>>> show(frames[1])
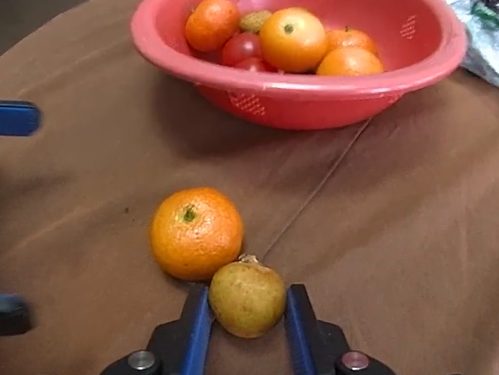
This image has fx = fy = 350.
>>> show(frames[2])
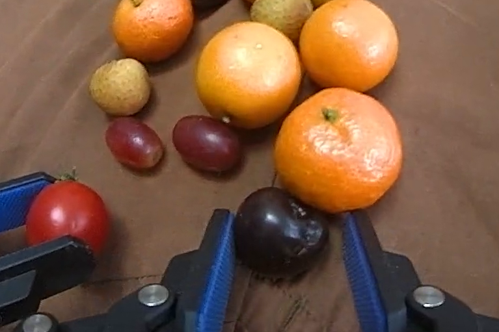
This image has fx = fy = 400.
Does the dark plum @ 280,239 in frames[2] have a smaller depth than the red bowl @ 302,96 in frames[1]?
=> Yep
